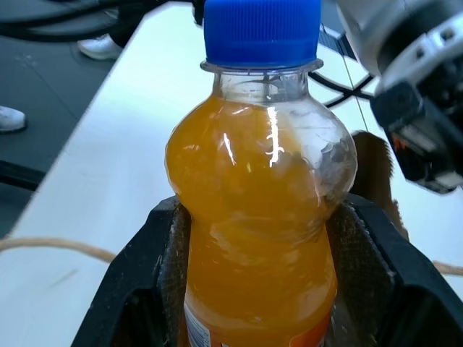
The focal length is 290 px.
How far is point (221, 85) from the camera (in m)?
0.08
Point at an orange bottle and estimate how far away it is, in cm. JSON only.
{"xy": [261, 163], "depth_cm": 7.3}
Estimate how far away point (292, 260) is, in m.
0.08
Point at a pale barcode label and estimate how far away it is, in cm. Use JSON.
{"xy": [198, 332], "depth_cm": 9.9}
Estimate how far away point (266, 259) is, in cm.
8.4
